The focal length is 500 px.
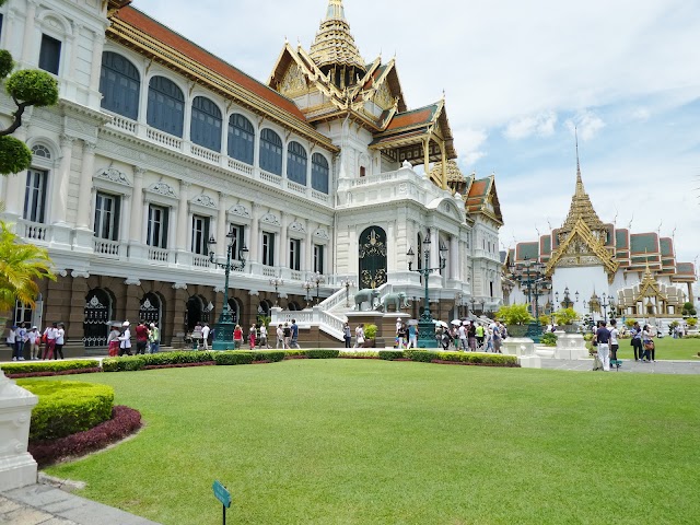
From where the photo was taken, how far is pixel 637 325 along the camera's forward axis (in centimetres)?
2150

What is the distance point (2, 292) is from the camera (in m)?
6.46

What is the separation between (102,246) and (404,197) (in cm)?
1911

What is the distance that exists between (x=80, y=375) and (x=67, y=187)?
9.66 m

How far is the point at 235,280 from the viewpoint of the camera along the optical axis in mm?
27297

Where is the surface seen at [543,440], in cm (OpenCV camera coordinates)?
(235, 217, 611)

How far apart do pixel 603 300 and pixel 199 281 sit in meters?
57.4

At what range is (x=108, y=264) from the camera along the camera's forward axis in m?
21.2

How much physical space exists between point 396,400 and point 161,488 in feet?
16.8

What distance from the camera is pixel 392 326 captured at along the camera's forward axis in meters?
27.8

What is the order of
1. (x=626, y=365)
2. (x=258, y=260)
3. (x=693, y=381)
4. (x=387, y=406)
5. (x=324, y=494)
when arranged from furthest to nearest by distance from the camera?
1. (x=258, y=260)
2. (x=626, y=365)
3. (x=693, y=381)
4. (x=387, y=406)
5. (x=324, y=494)

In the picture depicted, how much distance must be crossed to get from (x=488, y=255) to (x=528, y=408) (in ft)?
166

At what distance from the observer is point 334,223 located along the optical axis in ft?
119

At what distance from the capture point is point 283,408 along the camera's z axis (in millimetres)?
8156

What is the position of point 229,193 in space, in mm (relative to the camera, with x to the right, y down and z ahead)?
(-6748, -3878, 27984)

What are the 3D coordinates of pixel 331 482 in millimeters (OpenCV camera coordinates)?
(-168, 2056, 4676)

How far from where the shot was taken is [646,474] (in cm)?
488

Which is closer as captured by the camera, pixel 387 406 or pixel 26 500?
pixel 26 500

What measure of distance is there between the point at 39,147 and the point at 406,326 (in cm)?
1849

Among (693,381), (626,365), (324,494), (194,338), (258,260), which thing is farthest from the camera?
(258,260)

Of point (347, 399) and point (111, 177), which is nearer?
point (347, 399)

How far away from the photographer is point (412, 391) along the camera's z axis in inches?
408

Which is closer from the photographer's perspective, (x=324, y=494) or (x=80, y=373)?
(x=324, y=494)
